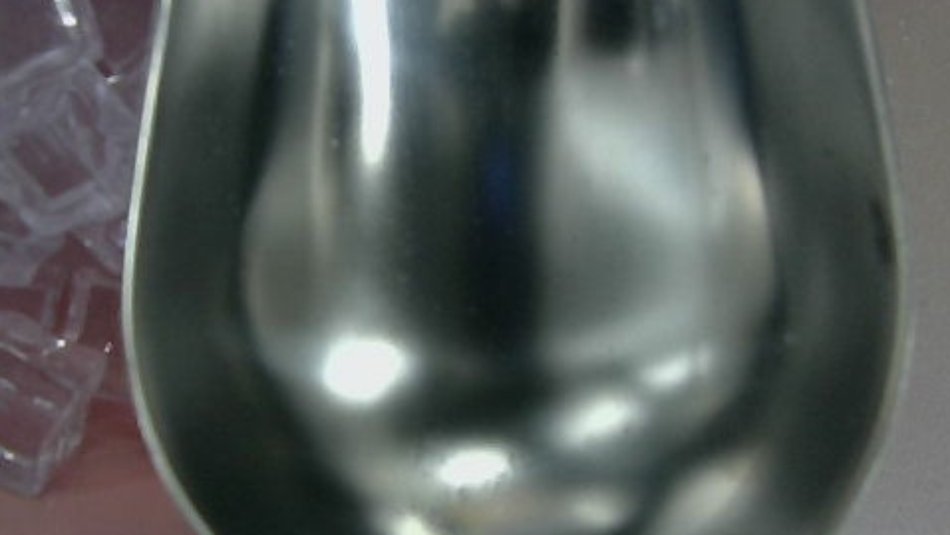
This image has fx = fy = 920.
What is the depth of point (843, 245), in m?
0.134
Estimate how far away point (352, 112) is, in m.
0.138
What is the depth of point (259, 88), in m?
0.137
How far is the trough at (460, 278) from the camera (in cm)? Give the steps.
Real span ≈ 11.0 cm
Edge pixels: (128, 278), (901, 278)
Apparent span = 901 − 128 = 773 px
Depth = focal length × real span / apparent span = 920 × 11.0 / 773 = 13.1 cm
